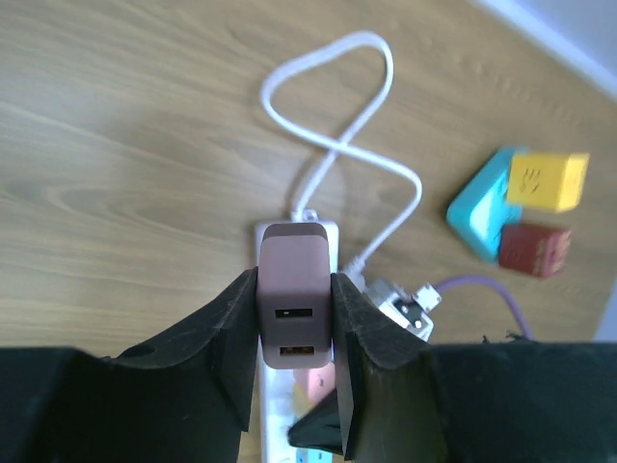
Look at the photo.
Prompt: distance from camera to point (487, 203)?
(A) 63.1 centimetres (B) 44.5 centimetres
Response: B

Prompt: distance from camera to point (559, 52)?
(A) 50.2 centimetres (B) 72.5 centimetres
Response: A

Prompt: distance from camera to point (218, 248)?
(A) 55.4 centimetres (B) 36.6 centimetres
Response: B

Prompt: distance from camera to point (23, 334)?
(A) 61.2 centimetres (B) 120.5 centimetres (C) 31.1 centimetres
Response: C

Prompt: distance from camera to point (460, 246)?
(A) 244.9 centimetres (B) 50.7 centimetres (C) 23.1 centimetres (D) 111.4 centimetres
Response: B

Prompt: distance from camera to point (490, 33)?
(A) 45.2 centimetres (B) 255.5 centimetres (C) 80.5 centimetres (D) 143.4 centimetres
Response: A

